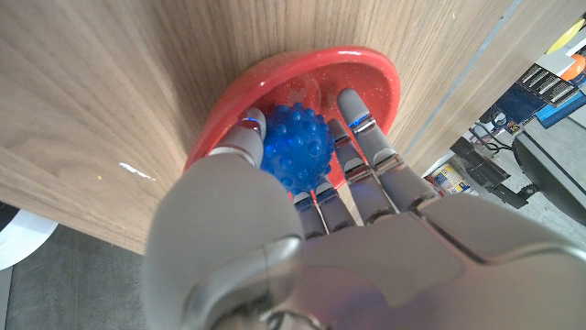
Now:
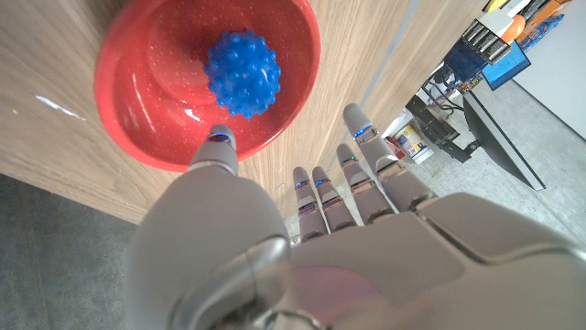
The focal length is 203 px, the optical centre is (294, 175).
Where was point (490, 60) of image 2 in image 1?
[552, 103]
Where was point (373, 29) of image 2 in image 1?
[432, 81]
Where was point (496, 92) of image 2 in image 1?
[549, 129]
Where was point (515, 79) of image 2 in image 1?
[571, 116]
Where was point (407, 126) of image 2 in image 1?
[446, 164]
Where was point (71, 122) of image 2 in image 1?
[143, 182]
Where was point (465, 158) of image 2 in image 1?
[521, 203]
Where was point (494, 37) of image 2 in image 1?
[556, 78]
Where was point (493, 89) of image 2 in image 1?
[545, 127]
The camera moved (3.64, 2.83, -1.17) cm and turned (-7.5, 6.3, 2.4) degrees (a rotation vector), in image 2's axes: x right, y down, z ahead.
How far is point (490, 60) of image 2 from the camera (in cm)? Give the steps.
Same point in image 1: (552, 103)
Lens distortion: small, but non-square pixels can throw off triangulation
Depth by eye ≈ 52.4 cm
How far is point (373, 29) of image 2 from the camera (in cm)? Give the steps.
Same point in image 1: (432, 81)
Lens distortion: small, but non-square pixels can throw off triangulation
Depth by eye ≈ 27.1 cm
